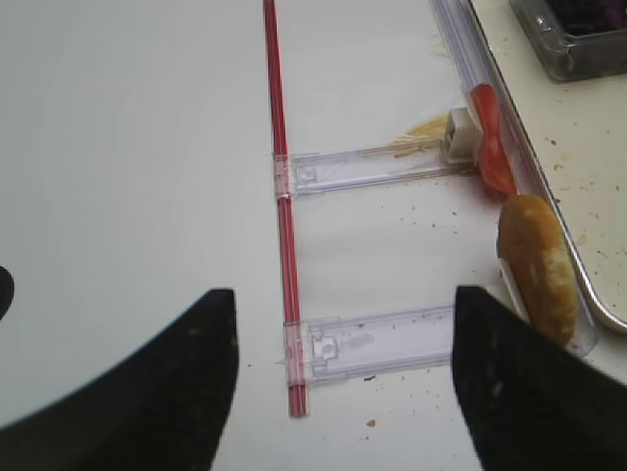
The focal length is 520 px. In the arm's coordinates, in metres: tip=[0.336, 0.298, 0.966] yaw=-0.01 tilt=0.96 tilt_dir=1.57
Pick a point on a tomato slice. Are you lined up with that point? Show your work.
Tomato slice: at (493, 163)
Where the gripper would land if it went straight down: (348, 455)
Error right in the picture ≈ 0.096 m
Error up in the picture ≈ 0.163 m
Picture right, in the arm's axes = (cos(yaw), sin(yaw)) = (cos(-0.01), sin(-0.01)) = (1.000, -0.010)
Picture up, in the arm's axes = (-sin(yaw), cos(yaw)) = (0.010, 1.000)
Move = error right × picture right + error up × picture up = 0.096 × (1.000, -0.010) + 0.163 × (0.010, 1.000) = (0.098, 0.162) m
Goal = tip + move = (0.336, 0.298) + (0.098, 0.162) = (0.434, 0.460) m
Length of the move = √(0.098² + 0.162²) = 0.189 m
Lined up (within 0.02 m)? 0.189 ≥ 0.02, so no
